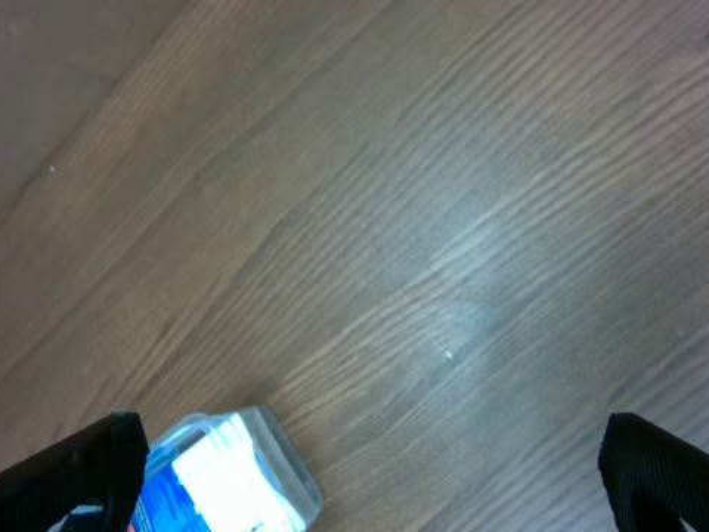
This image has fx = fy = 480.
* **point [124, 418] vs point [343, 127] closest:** point [124, 418]
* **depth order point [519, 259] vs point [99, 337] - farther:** point [99, 337]
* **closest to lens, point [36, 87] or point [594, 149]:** point [594, 149]
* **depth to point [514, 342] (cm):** 38
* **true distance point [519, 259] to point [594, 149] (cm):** 10
